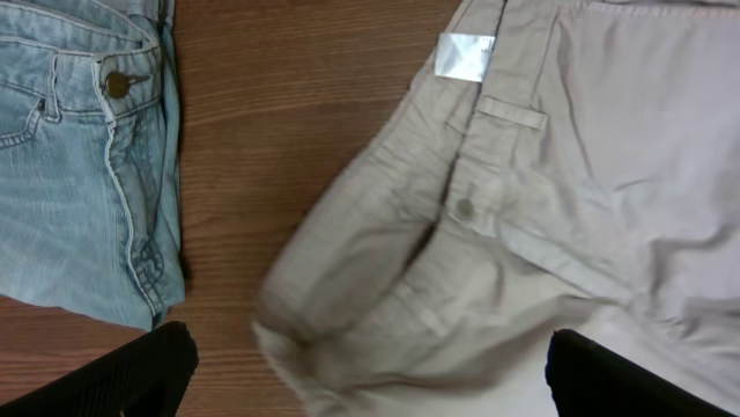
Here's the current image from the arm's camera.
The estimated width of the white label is 4.4cm.
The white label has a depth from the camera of 30.8cm.
